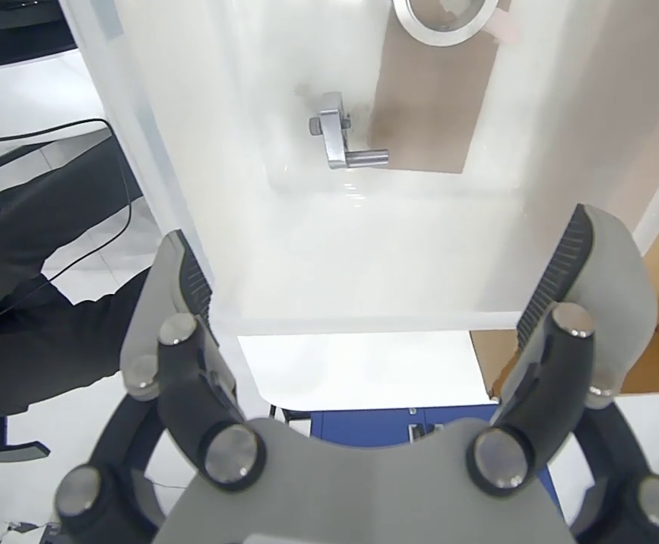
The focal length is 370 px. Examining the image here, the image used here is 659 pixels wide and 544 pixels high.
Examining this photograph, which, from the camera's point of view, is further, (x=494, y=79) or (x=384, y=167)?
(x=384, y=167)

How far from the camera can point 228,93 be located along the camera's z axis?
0.19 meters

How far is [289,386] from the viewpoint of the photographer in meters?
0.44

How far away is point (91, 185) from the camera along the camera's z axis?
687mm

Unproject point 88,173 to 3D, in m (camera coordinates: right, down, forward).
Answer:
(-0.447, -0.182, 0.681)

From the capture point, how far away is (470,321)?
7.32 inches

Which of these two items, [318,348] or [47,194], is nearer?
[318,348]

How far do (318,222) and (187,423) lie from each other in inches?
7.56

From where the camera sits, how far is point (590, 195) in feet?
0.56

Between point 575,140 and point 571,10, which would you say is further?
point 575,140

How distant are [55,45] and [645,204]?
712mm

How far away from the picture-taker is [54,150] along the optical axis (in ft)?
2.86

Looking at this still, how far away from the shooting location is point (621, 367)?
78 mm

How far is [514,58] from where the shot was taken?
0.17m

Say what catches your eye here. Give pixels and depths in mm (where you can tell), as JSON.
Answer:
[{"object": "L-shaped metal bracket", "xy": [334, 140], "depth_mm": 183}, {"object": "clear bin", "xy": [114, 53]}]

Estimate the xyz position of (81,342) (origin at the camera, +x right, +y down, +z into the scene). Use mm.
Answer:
(-492, 140, 782)

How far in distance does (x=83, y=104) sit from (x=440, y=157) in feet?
1.99
